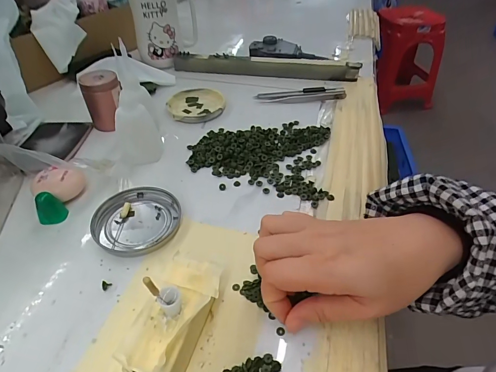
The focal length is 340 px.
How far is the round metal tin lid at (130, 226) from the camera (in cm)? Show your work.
Edges: (90, 223), (180, 222)
Real size across the line of sight ~ 8.5 cm
Size in pixels = sqrt((180 - 90)**2 + (223 - 222)**2) = 90 px
Depth = focal length * real size / size in pixels = 340 * 8.5 / 90 = 32.1 cm
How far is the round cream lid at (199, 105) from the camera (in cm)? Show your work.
Edges: (167, 109), (225, 102)
Real size across the line of sight ~ 8.3 cm
Size in pixels = sqrt((225 - 167)**2 + (109 - 102)**2) = 58 px
Depth = focal length * real size / size in pixels = 340 * 8.3 / 58 = 48.7 cm
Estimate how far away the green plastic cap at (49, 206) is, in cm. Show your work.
Edges: (36, 209), (68, 209)
Real size across the line of sight ~ 3.0 cm
Size in pixels = 68 - 36 = 32 px
Depth = focal length * real size / size in pixels = 340 * 3.0 / 32 = 31.9 cm
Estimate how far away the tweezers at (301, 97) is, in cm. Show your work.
Edges: (259, 101), (346, 94)
Real size across the line of sight ~ 12.7 cm
Size in pixels = sqrt((346 - 259)**2 + (101 - 94)**2) = 87 px
Depth = focal length * real size / size in pixels = 340 * 12.7 / 87 = 49.6 cm
